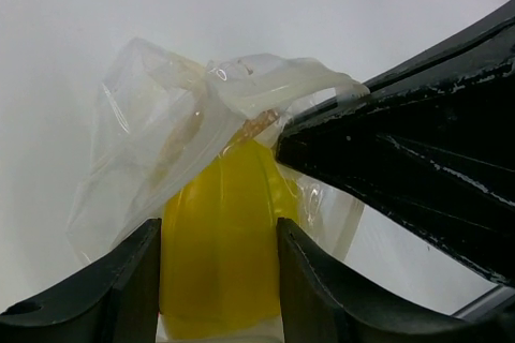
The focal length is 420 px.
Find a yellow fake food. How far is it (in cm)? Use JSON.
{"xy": [219, 253], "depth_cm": 13.0}
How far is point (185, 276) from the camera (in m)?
0.130
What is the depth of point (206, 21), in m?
0.345
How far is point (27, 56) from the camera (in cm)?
29.1
